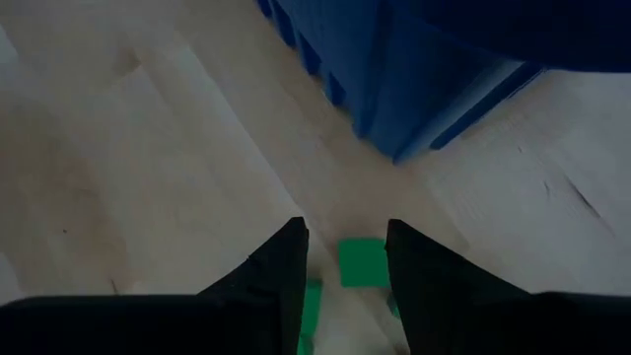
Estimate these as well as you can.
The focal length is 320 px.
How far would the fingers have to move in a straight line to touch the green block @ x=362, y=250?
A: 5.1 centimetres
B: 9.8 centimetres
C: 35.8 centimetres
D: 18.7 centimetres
B
